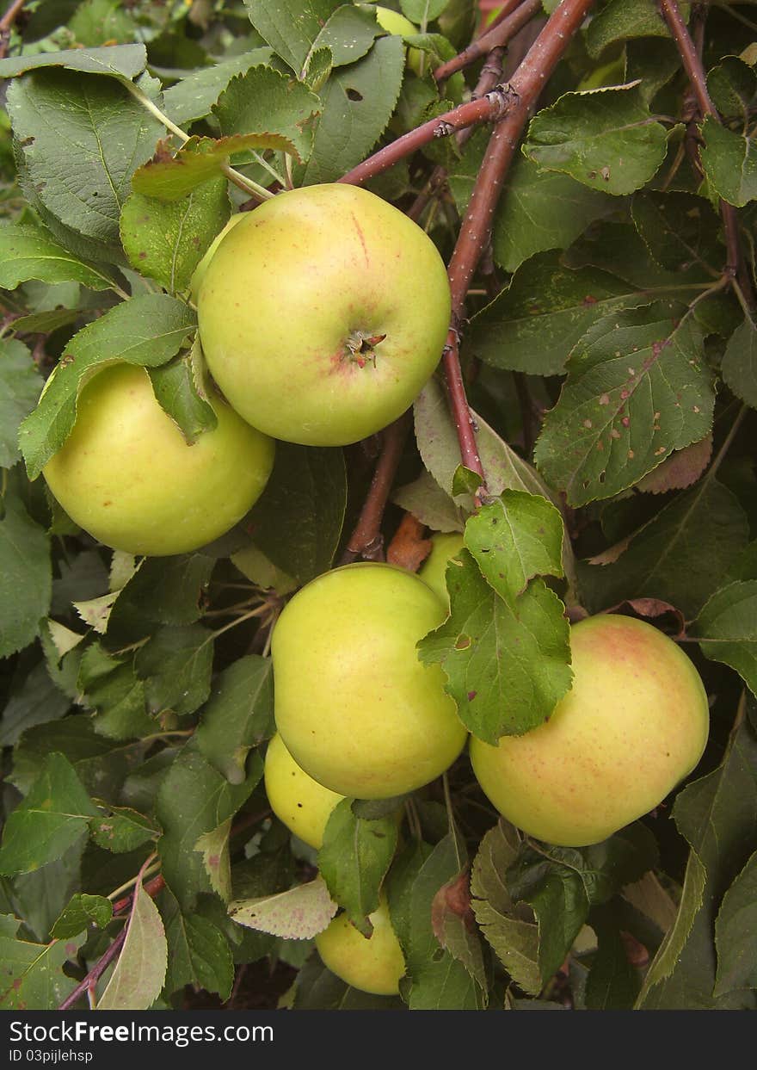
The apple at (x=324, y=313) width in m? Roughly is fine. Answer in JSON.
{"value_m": 0.07}
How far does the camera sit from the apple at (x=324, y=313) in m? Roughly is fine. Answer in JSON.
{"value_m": 0.34}
